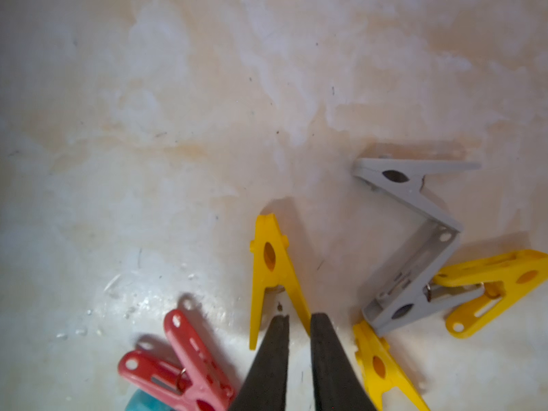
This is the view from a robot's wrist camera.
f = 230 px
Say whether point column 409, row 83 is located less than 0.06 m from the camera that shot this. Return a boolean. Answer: false
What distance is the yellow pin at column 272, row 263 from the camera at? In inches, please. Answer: 4.0 in
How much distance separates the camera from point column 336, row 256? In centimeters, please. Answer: 10.8 cm
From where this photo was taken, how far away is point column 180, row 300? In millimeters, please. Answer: 111 mm
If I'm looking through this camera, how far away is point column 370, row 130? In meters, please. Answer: 0.102 m
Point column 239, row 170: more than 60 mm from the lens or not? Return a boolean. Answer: true
